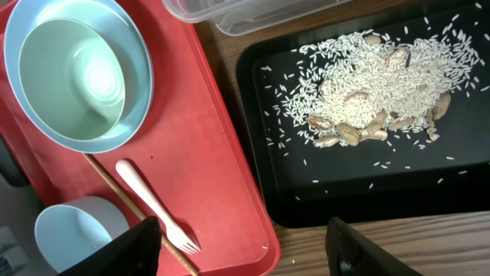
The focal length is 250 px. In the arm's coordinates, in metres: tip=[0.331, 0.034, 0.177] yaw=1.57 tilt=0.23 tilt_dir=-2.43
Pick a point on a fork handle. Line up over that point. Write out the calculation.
Fork handle: at (125, 169)
Where the gripper would land: (269, 127)
Gap right in the picture ~ -0.178 m
Gap up in the picture ~ -0.059 m
Picture right, in the arm's axes = (cos(yaw), sin(yaw)) = (cos(1.57), sin(1.57)) = (0.001, 1.000)
Picture up, in the arm's axes = (-sin(yaw), cos(yaw)) = (-1.000, 0.001)
Move = gap right * picture right + gap up * picture up = -0.178 * (0.001, 1.000) + (-0.059) * (-1.000, 0.001) = (0.059, -0.178) m
Target = tip + move = (0.331, 0.034) + (0.059, -0.178) = (0.390, -0.144) m
Distance to move = sqrt(0.059**2 + (-0.178)**2) = 0.188 m
Lined up before the move (within 0.02 m)? 0.188 >= 0.02, so no
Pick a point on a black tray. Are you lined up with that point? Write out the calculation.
Black tray: at (407, 195)
Where the gripper would land: (269, 127)
Gap right in the picture ~ 0.149 m
Gap up in the picture ~ -0.065 m
Picture right, in the arm's axes = (cos(yaw), sin(yaw)) = (cos(1.57), sin(1.57)) = (0.001, 1.000)
Picture up, in the arm's axes = (-sin(yaw), cos(yaw)) = (-1.000, 0.001)
Move = gap right * picture right + gap up * picture up = 0.149 * (0.001, 1.000) + (-0.065) * (-1.000, 0.001) = (0.065, 0.149) m
Target = tip + move = (0.331, 0.034) + (0.065, 0.149) = (0.396, 0.183) m
Distance to move = sqrt(0.065**2 + 0.149**2) = 0.163 m
Lined up (within 0.02 m)? 0.163 >= 0.02, so no
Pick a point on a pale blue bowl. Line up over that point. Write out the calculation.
Pale blue bowl: at (101, 14)
Where the gripper would land: (269, 127)
Gap right in the picture ~ -0.178 m
Gap up in the picture ~ 0.117 m
Picture right, in the arm's axes = (cos(yaw), sin(yaw)) = (cos(1.57), sin(1.57)) = (0.001, 1.000)
Picture up, in the arm's axes = (-sin(yaw), cos(yaw)) = (-1.000, 0.001)
Move = gap right * picture right + gap up * picture up = -0.178 * (0.001, 1.000) + 0.117 * (-1.000, 0.001) = (-0.117, -0.178) m
Target = tip + move = (0.331, 0.034) + (-0.117, -0.178) = (0.214, -0.144) m
Distance to move = sqrt((-0.117)**2 + (-0.178)**2) = 0.213 m
Lined up before the move (within 0.02 m)? 0.213 >= 0.02, so no
